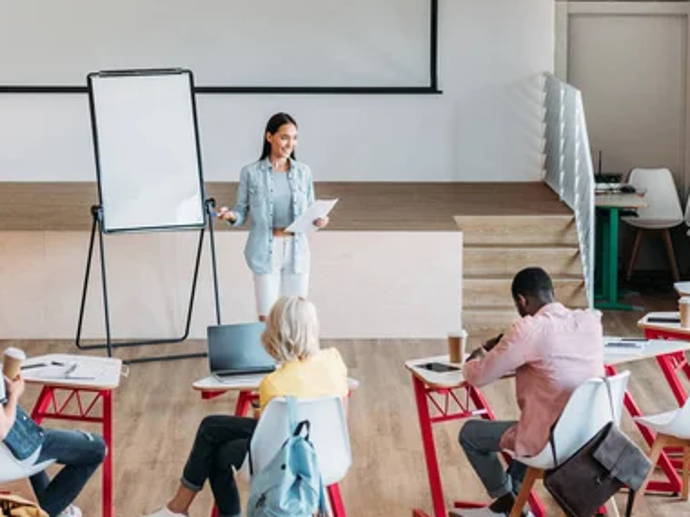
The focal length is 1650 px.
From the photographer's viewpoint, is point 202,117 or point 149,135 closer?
point 149,135

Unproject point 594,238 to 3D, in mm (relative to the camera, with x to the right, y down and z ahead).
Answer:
(1632, -131, 10764)

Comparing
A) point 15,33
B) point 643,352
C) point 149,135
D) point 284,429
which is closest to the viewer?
point 284,429

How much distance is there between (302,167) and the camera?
8.51 meters

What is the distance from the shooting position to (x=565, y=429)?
592 centimetres

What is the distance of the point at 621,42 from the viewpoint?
12.3 m

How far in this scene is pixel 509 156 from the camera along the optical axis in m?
12.2

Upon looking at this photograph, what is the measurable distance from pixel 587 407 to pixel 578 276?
184 inches

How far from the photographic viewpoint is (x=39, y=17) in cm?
1188

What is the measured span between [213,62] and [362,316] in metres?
2.79

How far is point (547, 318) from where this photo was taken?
5956mm

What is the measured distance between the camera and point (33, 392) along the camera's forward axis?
8669mm

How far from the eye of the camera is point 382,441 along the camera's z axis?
25.5 ft

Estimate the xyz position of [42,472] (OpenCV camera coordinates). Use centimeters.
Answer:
(-114, 81, 628)

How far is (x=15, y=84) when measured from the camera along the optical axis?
11.9m

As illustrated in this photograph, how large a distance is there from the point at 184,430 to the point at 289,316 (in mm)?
2424

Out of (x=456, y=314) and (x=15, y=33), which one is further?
(x=15, y=33)

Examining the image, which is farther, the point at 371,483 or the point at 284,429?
the point at 371,483

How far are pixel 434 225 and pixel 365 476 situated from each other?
321 cm

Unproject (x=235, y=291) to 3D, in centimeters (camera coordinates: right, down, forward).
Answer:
(-66, 20, 1002)

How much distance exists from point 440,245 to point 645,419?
11.4ft

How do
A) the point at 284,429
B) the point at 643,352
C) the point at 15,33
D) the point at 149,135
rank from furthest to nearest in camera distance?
the point at 15,33, the point at 149,135, the point at 643,352, the point at 284,429

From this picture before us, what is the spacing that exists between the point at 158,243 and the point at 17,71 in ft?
8.60
